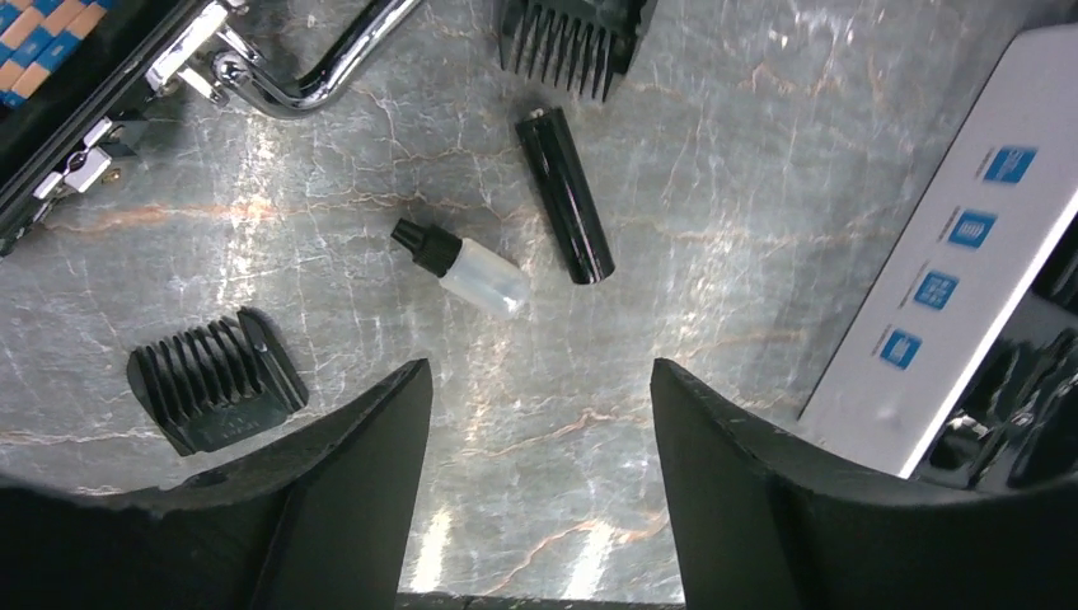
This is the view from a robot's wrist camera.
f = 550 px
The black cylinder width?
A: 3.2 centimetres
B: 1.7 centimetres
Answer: B
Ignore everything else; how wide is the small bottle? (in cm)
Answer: 1.9 centimetres
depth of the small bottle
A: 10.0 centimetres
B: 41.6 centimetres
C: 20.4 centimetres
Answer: C
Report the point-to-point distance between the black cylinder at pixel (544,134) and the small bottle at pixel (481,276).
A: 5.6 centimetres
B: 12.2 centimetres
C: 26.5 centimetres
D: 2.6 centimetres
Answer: A
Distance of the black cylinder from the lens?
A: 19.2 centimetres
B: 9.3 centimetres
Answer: A
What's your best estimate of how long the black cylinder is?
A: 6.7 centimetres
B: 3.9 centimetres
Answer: A
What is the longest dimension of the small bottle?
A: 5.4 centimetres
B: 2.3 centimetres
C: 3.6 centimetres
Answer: A
